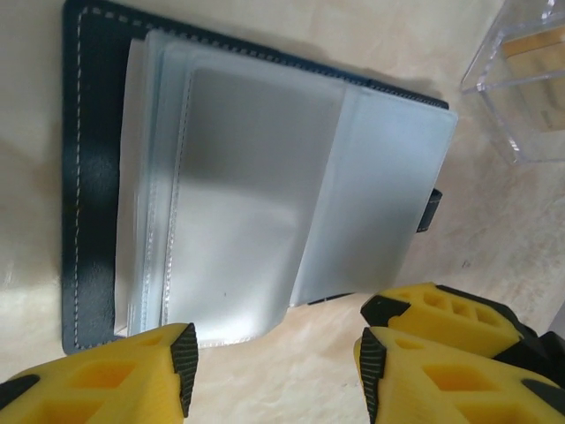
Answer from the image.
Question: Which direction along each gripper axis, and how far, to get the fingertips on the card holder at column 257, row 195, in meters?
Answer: left: 0.007 m; up: 0.027 m; forward: 0.037 m

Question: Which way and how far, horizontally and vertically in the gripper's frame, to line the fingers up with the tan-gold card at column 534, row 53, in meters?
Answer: right: 0.125 m; up: 0.069 m

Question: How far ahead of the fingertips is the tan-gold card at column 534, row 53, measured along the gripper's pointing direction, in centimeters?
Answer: 11.9 cm

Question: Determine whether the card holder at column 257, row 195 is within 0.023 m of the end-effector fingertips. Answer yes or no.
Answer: no

